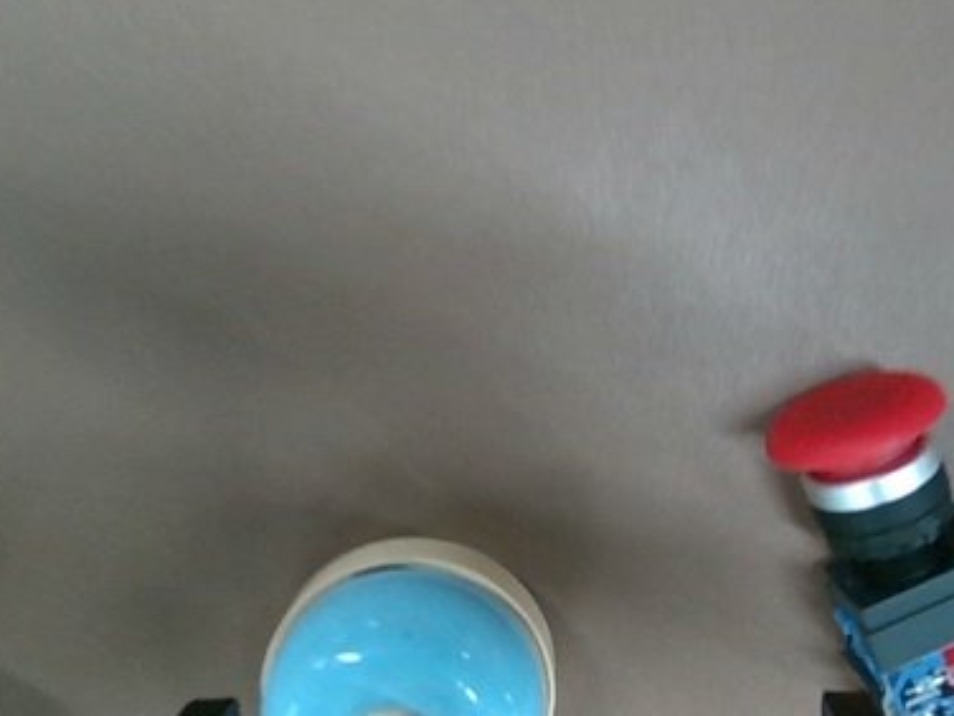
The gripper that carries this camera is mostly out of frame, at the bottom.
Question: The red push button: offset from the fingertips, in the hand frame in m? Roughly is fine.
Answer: right 0.07 m / up 0.02 m / forward 0.03 m

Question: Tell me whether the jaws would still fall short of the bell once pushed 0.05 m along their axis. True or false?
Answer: false

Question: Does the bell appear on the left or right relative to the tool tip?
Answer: left

